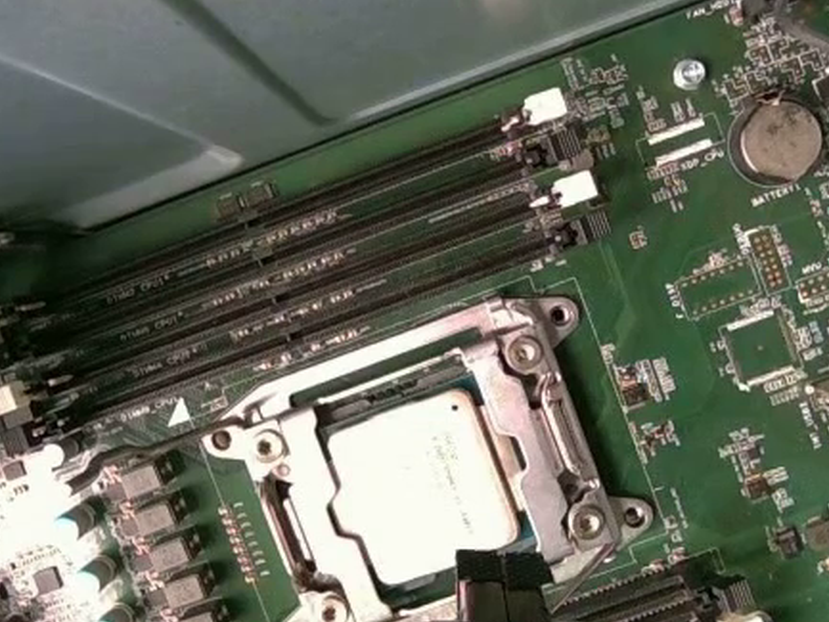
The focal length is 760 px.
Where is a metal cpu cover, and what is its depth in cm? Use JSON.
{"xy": [381, 490], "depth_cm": 19.0}
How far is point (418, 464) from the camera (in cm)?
18.9
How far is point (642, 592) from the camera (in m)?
0.19
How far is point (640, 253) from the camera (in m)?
0.19
